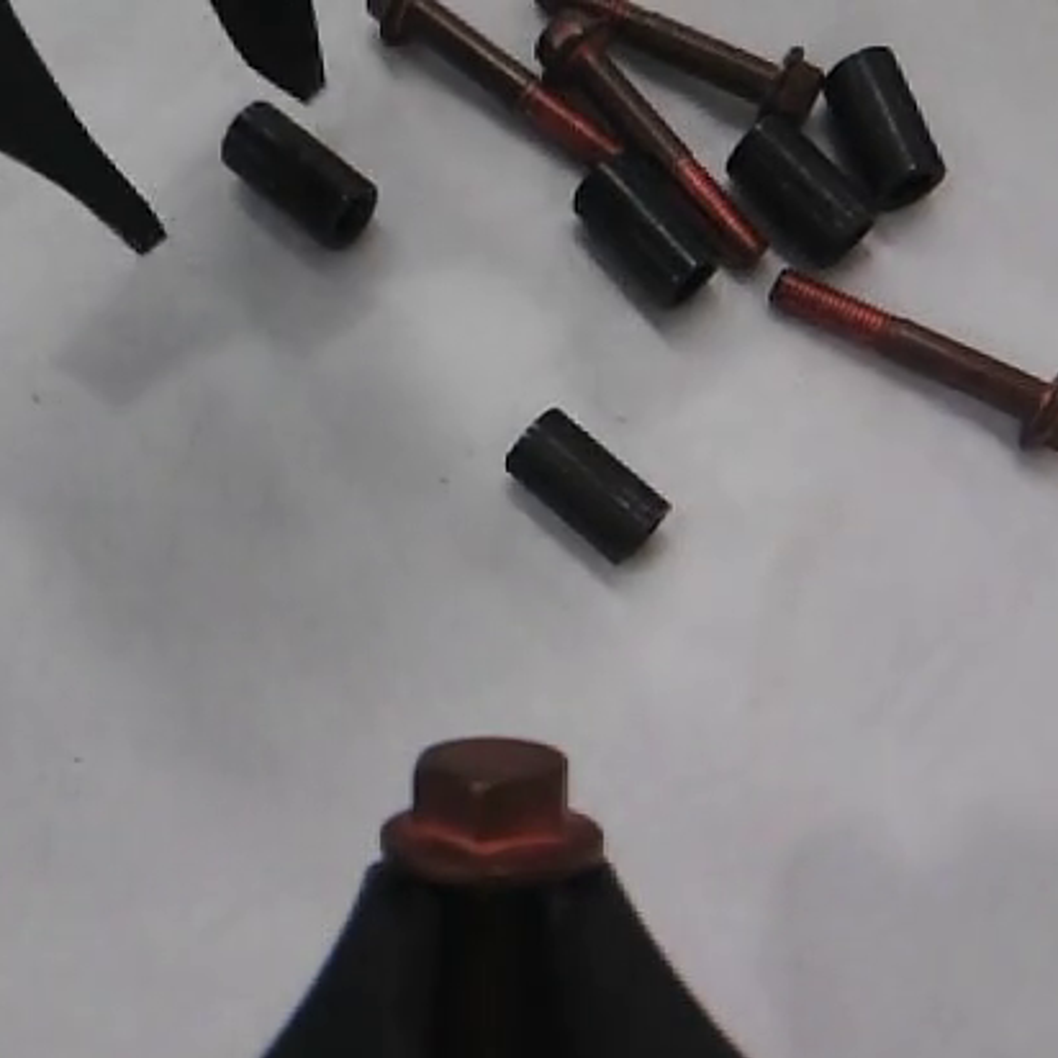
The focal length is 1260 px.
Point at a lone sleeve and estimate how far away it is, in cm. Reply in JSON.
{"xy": [299, 173], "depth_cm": 28.5}
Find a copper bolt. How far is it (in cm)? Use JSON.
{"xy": [491, 817], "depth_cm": 10.4}
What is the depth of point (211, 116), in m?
0.306
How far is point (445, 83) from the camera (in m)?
0.310
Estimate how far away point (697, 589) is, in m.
0.276
